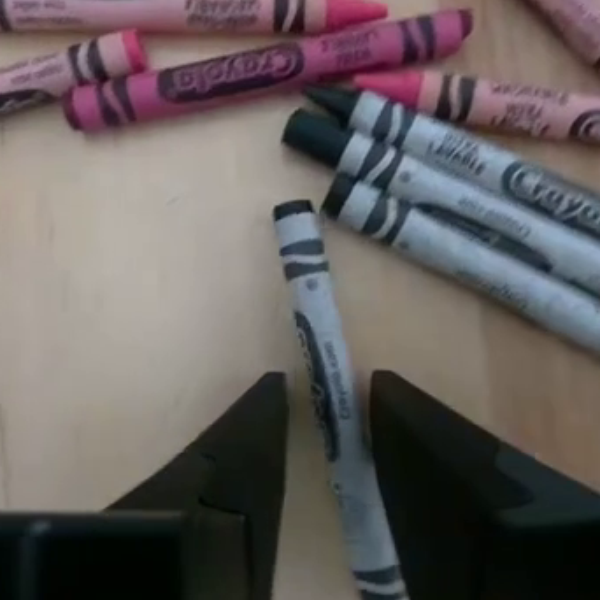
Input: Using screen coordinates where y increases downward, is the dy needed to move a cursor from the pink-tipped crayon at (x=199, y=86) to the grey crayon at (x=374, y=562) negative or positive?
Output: Positive.
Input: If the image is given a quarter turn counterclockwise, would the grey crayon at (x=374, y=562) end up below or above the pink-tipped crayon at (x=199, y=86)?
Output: Above.
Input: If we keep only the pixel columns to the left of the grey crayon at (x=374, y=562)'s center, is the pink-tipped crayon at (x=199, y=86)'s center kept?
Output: Yes.
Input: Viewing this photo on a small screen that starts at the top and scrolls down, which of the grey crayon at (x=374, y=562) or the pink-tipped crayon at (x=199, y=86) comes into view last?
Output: The grey crayon.
